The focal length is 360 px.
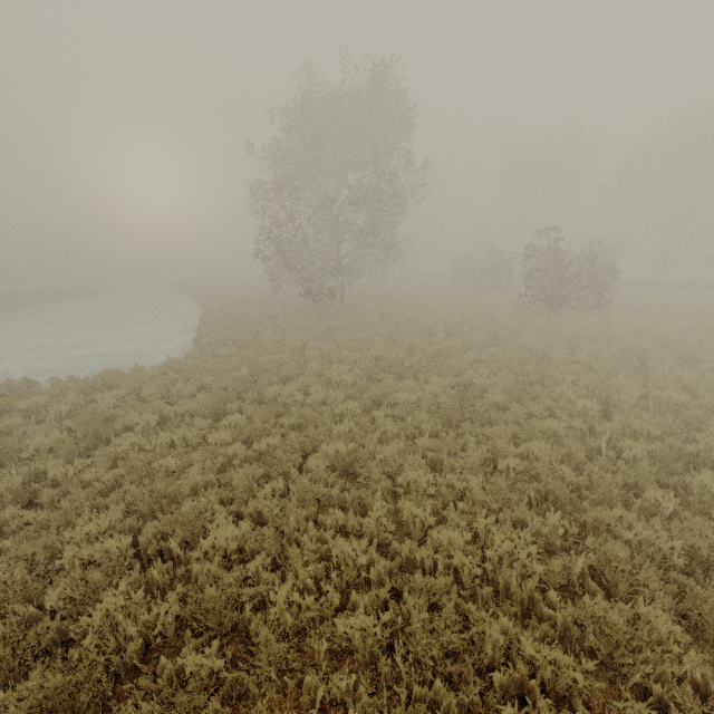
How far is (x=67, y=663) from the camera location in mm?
3953

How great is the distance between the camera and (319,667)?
154 inches

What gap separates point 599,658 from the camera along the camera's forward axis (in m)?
3.74

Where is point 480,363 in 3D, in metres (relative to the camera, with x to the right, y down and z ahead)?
(4.27, 0.21, 12.37)

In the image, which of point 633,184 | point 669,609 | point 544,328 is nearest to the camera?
point 669,609

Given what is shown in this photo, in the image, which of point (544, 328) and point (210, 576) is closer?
point (210, 576)

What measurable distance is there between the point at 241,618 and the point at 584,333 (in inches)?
628

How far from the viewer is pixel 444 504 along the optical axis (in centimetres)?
623

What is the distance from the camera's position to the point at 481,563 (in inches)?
183

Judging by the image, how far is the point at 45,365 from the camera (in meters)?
15.9

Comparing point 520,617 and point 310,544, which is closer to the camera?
point 520,617

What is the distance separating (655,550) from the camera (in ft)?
15.5

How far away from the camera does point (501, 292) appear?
28.0 metres

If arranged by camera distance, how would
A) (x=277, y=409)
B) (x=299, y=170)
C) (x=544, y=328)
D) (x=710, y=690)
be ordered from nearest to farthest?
(x=710, y=690) < (x=277, y=409) < (x=544, y=328) < (x=299, y=170)

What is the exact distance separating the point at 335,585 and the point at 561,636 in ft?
9.03

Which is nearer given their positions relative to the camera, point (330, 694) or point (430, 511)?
point (330, 694)

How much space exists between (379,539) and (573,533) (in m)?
2.97

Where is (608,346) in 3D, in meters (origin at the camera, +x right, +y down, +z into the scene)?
(10.22, -0.43, 14.51)

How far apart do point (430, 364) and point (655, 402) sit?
20.5 ft

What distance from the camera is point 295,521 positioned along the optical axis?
222 inches

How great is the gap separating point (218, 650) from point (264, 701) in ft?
2.70
